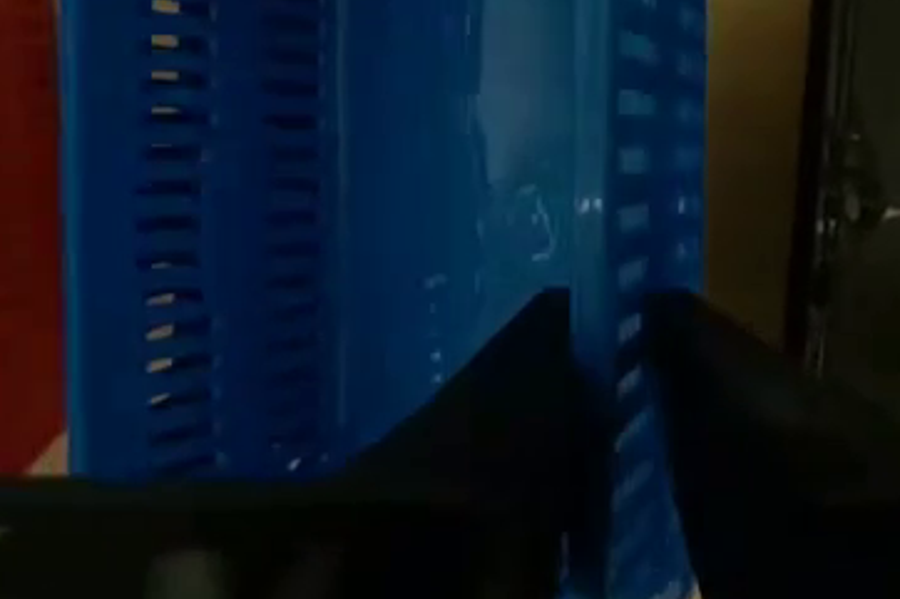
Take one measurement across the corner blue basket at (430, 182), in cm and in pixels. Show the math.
True size: about 11.8 cm
Endpoints: (65, 182), (702, 182)
Apparent size = 702 - 65 = 637 px
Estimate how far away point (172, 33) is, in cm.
17.0
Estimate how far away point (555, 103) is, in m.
0.168
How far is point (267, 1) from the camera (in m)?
0.187
